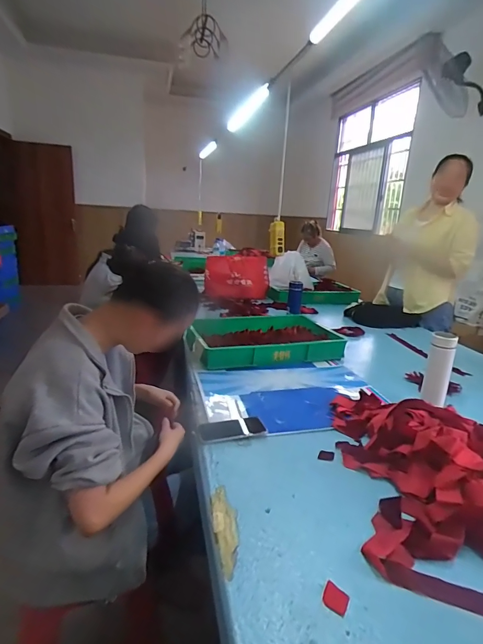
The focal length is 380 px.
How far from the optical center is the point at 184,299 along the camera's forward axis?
79.1 cm

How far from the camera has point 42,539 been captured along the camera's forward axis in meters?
0.733

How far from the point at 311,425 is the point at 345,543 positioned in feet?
1.203

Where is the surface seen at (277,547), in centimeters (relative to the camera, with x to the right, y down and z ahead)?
(5.7, 36.1, 60.6)

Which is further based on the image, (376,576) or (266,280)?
(266,280)

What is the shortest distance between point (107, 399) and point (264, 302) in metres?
1.646

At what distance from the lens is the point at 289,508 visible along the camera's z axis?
686 millimetres

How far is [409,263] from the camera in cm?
192.8

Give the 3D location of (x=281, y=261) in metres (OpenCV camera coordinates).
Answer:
(0.261, -0.394, 2.463)

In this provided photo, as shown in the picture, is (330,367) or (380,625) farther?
(330,367)

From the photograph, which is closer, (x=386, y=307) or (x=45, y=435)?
(x=45, y=435)

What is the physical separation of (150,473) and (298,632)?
0.404 meters

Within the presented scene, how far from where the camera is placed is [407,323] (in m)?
2.006

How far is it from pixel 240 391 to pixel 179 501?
0.365 metres

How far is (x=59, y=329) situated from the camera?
749mm

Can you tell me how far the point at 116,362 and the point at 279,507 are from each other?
0.509 meters

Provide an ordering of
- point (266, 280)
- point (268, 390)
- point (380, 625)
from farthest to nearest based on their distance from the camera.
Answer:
1. point (266, 280)
2. point (268, 390)
3. point (380, 625)

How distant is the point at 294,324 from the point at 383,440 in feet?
2.570

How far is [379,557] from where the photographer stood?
0.591 metres

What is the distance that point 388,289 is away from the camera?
2.145 metres

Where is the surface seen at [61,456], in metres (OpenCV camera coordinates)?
(-0.312, 0.234, 0.657)

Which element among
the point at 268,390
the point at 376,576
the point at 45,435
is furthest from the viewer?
the point at 268,390

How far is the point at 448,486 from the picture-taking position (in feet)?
2.257
